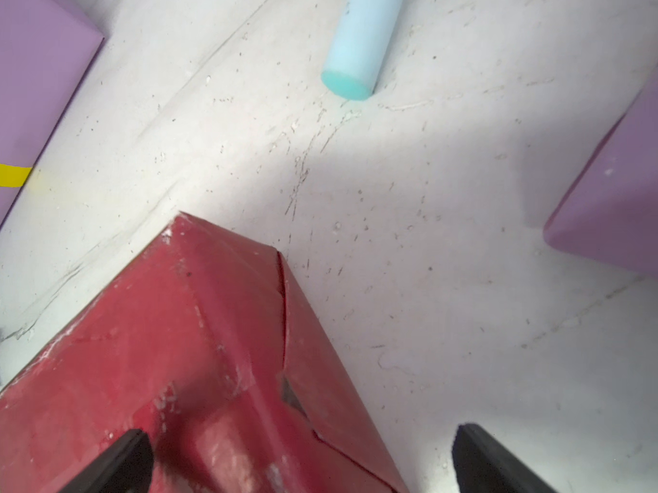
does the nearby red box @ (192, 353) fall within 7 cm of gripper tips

Yes.

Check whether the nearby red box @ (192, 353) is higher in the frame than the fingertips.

Yes.

